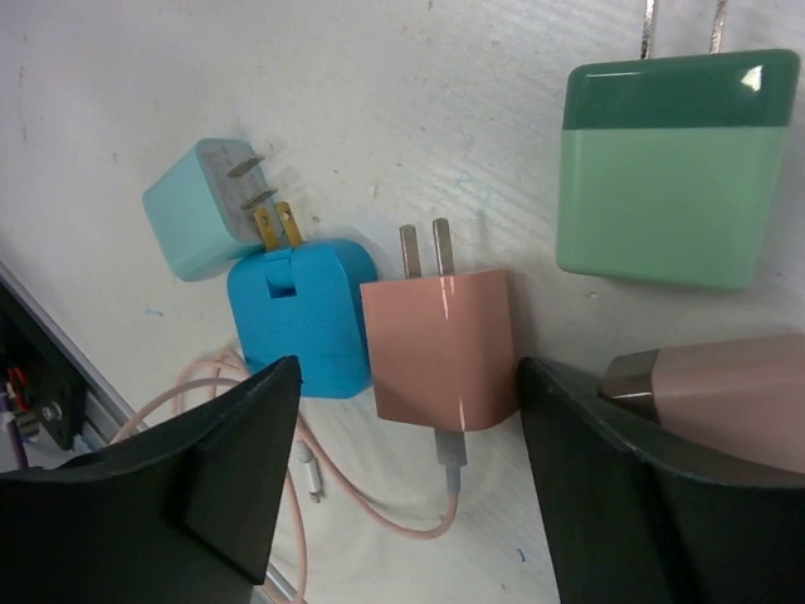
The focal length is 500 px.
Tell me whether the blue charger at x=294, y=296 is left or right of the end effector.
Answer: left
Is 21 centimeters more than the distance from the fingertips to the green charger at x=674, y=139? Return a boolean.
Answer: true
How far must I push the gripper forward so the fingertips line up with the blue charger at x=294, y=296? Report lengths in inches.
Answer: approx. 1.4 inches
